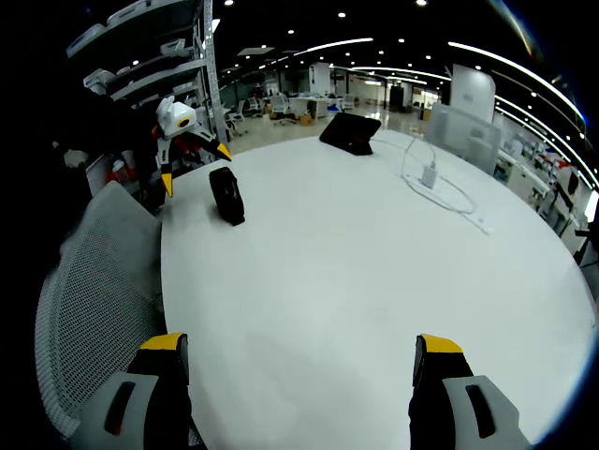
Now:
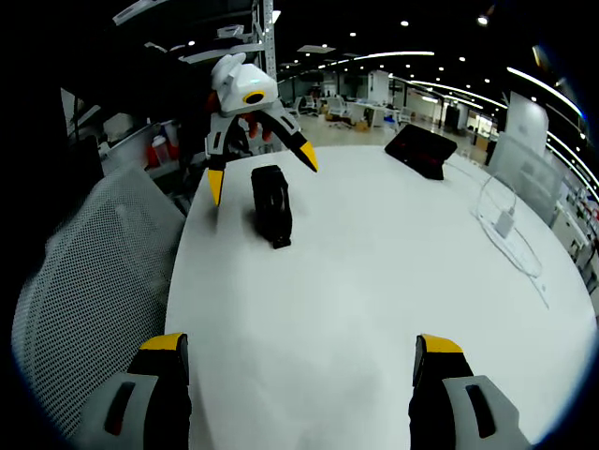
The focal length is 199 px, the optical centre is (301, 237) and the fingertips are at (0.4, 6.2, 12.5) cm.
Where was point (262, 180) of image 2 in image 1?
[217, 178]
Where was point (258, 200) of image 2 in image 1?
[216, 192]
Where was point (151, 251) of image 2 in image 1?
[140, 255]
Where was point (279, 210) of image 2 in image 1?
[232, 197]
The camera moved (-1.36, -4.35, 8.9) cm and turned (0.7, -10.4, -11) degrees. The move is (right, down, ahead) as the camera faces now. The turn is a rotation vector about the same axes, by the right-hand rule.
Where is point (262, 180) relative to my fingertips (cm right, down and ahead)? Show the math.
In image 1: (217, 178)
Lens distortion: small
With the camera's turn undone = (217, 178) rotated by (-0.7, 10.4, 11) degrees = (269, 173)
Parallax in x = 269 − 262 = 7 px, too small to triangulate
Depth by eye ≈ 25.6 cm
Right of the camera ≈ -5.2 cm
Down from the camera ≈ -7.7 cm
Offset = (right, down, depth) − fingertips = (-5.2, -7.7, 25.6) − (0.4, 6.2, 12.5) = (-5.6, -13.9, 13.1) cm
Between the fingers? no
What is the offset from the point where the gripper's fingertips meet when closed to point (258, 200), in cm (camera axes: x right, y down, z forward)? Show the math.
In image 1: (216, 192)
Lens distortion: too large to triangulate
Depth by eye ≈ 26.1 cm
Right of the camera ≈ -5.8 cm
Down from the camera ≈ -5.1 cm
Offset = (right, down, depth) − fingertips = (-5.8, -5.1, 26.1) − (0.4, 6.2, 12.5) = (-6.2, -11.3, 13.6) cm
Between the fingers? no
